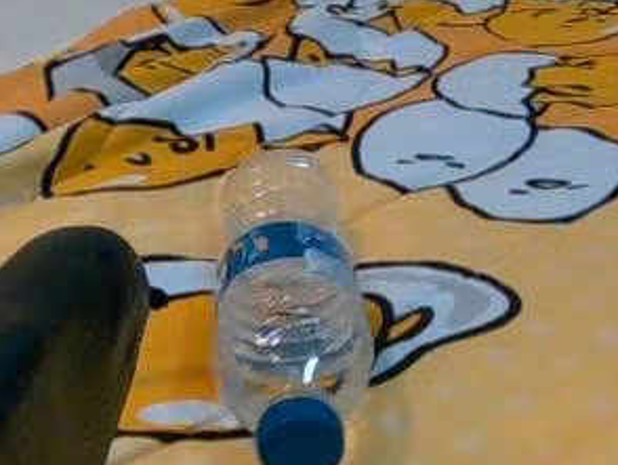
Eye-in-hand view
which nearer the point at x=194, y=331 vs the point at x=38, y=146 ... point at x=194, y=331
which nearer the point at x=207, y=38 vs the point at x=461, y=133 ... point at x=461, y=133
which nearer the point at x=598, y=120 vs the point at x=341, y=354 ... point at x=341, y=354
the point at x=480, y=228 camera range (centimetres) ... 44
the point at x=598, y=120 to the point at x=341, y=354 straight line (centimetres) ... 33
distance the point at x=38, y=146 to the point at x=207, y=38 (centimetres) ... 27
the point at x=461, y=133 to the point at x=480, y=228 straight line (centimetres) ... 13
